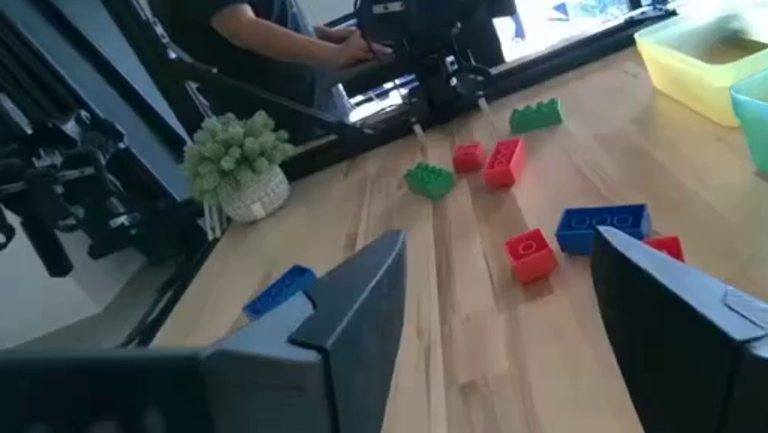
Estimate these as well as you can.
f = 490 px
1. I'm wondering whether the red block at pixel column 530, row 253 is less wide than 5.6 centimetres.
Yep.
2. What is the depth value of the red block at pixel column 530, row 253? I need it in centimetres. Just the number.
36.9
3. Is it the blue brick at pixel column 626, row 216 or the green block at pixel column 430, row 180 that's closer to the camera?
blue brick
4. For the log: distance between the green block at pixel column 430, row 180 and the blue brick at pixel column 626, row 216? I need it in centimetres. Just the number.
24.6
